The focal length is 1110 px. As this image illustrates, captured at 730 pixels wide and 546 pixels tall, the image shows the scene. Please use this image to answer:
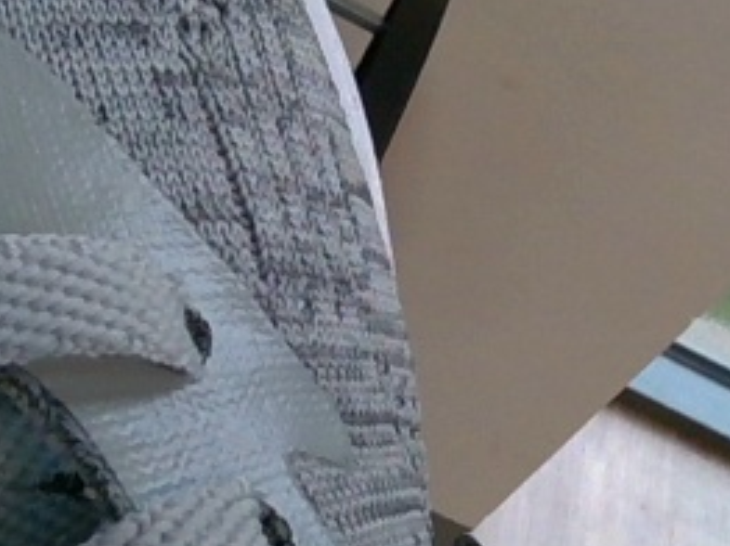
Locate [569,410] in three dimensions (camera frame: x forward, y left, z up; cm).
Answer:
(58.9, -10.8, -7.4)

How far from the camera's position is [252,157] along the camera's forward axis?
92 mm

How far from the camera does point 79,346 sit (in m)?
0.066

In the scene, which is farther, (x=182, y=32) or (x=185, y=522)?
(x=182, y=32)

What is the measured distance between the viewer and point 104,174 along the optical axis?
8.2cm

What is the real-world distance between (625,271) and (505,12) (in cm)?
14.1

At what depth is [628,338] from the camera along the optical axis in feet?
1.790

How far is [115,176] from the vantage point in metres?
0.083

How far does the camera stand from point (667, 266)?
20.21 inches

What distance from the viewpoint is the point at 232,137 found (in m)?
0.092

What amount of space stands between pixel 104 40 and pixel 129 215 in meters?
0.016

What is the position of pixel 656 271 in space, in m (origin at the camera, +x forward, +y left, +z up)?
(0.517, -0.135, 0.000)

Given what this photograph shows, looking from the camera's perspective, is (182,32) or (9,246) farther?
(182,32)

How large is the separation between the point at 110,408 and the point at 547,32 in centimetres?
40.8

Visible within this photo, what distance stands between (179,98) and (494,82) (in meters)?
0.396

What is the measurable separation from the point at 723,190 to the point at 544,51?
3.93 inches

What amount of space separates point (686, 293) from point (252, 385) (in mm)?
468

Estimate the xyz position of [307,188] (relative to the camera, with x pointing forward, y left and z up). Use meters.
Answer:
(0.095, 0.005, 0.007)

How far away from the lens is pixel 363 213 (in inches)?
3.89

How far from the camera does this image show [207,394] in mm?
76
